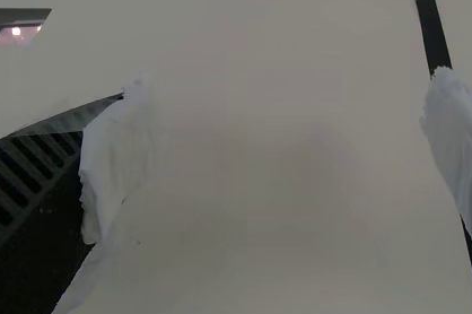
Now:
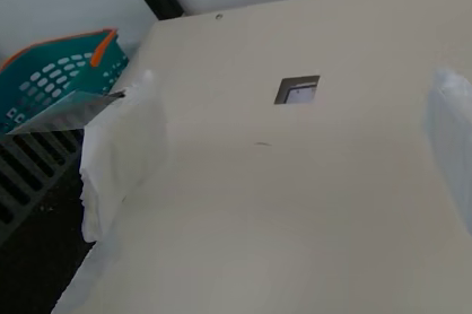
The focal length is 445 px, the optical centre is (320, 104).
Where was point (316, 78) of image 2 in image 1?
[45, 13]
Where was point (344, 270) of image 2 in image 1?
out of view
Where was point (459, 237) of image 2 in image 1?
[227, 258]
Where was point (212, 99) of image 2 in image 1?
out of view
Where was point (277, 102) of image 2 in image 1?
out of view
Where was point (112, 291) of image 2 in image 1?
out of view
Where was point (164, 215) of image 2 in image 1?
out of view
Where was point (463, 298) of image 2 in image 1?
out of view
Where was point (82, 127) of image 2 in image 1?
on the gripper
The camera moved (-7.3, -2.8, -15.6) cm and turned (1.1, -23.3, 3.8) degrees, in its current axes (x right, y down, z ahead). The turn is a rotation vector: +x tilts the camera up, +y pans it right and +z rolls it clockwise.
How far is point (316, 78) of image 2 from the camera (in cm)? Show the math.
In image 1: (45, 13)
Lens distortion: small
Without the rotation = (45, 13) rotated by (-1.1, 23.3, -3.8) degrees = (250, 44)
Shift in x = 250 - 316 = -66 px
Pixels from centre = 250 - 320 = -70 px
Depth = (focal length * move right - pixels from centre * move ahead) / shift = (445 * (-7.3) - (-70) * (-15.6)) / (-66) = (-3248.5 - 1092) / (-66) = -4340.5 / (-66) = 65.8 cm
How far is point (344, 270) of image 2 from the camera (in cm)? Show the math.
In image 1: out of view, so can't triangulate
Depth by eye ~ 45.0 cm
